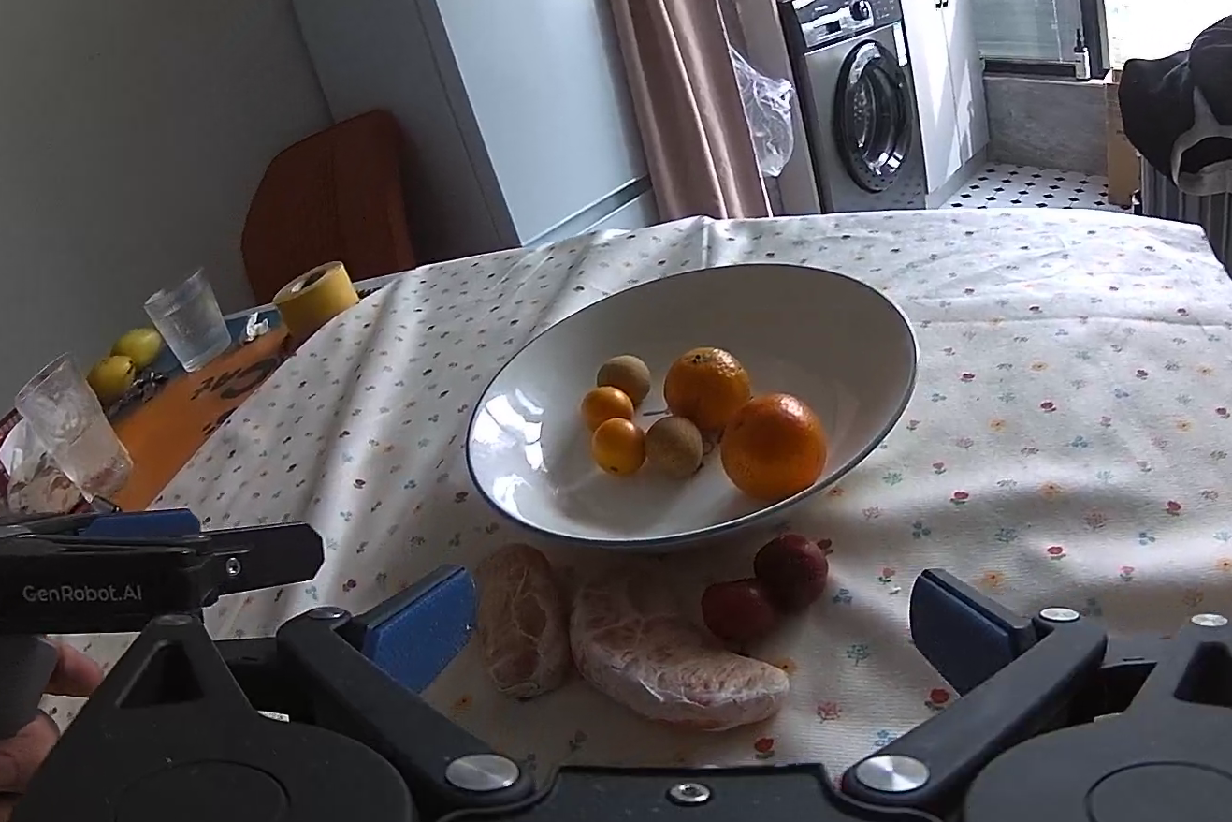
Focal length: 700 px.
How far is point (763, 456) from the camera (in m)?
0.259
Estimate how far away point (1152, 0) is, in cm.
182.1
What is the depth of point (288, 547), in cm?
18.5
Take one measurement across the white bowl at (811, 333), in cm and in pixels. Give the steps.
Real size ≈ 19.9 cm
Opposite edges: (470, 472), (914, 340)
Size in the image = sqrt((914 - 470)^2 + (472 - 340)^2) = 463 px
